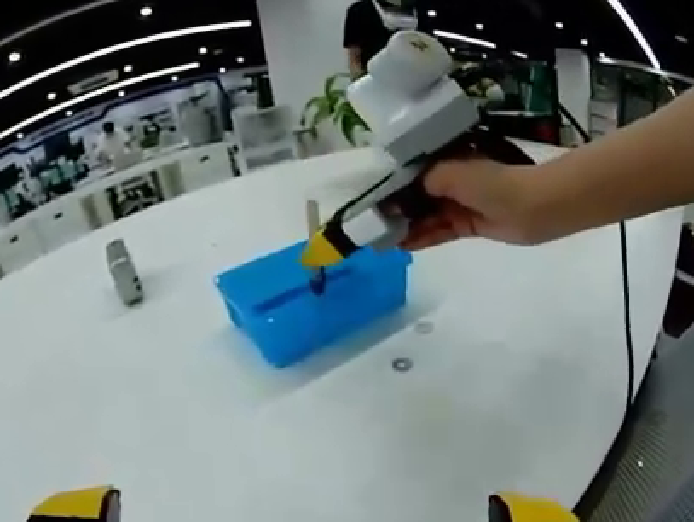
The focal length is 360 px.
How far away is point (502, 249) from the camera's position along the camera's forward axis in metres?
0.467

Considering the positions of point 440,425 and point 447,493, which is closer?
point 447,493

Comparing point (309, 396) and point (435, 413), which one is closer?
point (435, 413)

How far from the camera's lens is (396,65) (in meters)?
0.191

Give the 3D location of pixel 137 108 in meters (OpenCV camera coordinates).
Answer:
(-3.004, -2.435, 4.389)

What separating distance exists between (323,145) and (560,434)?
2934 mm

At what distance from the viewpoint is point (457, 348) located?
0.977 ft

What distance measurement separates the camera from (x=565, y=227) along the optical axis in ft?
0.671

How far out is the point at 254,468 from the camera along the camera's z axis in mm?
204

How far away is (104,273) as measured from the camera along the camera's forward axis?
0.551m

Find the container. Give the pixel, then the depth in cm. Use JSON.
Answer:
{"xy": [271, 333], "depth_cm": 27.6}

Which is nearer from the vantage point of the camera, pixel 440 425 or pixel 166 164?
pixel 440 425

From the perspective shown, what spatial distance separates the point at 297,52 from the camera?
296.0cm

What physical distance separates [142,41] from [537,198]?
16.704 feet

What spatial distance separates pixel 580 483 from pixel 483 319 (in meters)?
0.187

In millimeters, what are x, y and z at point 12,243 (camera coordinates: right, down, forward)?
(-2341, -257, 1740)

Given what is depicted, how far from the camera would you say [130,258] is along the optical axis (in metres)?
0.419

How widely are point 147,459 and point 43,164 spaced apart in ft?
18.511
